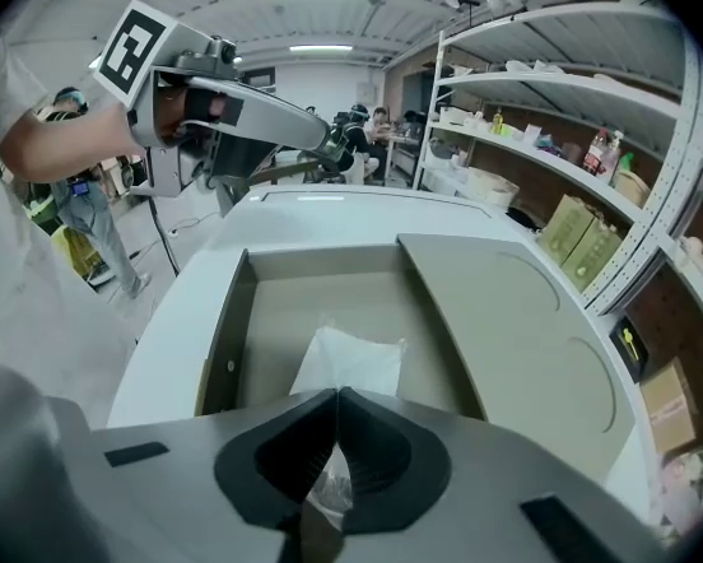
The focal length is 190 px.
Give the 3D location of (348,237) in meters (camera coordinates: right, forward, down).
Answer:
(-0.004, 0.267, -0.062)

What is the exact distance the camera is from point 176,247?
155.4cm

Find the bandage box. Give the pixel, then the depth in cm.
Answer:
(350, 359), 12.7 cm

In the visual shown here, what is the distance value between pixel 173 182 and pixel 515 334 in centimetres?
29.1

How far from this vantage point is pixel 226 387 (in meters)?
0.096

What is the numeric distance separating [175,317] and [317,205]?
28.6 cm

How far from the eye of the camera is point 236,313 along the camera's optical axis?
0.127m

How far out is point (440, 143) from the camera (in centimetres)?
144.7

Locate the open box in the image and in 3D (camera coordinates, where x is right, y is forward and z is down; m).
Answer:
(223, 340), at (-0.081, 0.104, 0.037)

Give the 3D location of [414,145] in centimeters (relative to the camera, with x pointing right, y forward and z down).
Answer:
(100.2, 265.3, -212.4)

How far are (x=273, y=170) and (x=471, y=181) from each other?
1359 mm

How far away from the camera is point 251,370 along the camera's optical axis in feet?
0.395

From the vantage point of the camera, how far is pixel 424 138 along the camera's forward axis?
170.9 cm

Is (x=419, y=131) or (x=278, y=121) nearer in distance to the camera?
(x=278, y=121)

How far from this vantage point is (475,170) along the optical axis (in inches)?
47.88

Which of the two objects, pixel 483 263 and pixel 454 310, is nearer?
pixel 454 310

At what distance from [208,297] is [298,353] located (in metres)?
0.124

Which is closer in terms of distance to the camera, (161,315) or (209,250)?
(161,315)

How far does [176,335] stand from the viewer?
13.5cm
